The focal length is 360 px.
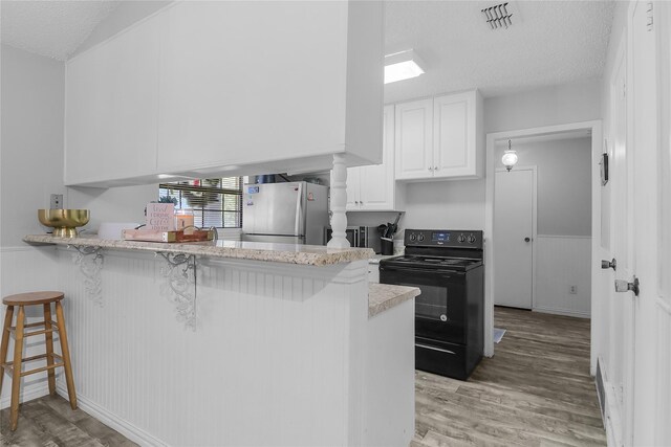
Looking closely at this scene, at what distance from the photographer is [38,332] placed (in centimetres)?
218

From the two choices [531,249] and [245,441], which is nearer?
[245,441]

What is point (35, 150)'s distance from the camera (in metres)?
2.40

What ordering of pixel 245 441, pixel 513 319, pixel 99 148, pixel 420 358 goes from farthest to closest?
pixel 513 319 → pixel 420 358 → pixel 99 148 → pixel 245 441

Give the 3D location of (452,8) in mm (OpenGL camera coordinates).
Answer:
(664, 1221, -2049)

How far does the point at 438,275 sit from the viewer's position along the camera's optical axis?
9.84 feet

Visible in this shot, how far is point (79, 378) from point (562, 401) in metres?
3.31

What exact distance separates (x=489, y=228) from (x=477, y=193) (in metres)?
0.37

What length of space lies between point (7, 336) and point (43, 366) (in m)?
0.31

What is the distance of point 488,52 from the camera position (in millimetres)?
2582

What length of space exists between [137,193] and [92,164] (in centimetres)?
62

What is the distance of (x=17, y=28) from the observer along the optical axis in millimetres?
2227

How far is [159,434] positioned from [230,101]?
1.73 meters

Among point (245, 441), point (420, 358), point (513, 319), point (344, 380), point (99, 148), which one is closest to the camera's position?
point (344, 380)

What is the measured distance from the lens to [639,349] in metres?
1.25

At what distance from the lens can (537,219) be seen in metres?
5.23

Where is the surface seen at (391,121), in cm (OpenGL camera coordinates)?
(56, 102, -363)

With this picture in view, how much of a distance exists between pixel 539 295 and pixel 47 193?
5713 mm

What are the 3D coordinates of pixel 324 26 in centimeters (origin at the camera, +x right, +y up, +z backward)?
(-4, 68, -125)

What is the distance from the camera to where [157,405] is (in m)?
1.89

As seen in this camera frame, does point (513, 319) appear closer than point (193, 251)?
No

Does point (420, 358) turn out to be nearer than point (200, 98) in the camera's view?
No

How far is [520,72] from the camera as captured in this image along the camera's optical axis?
289cm
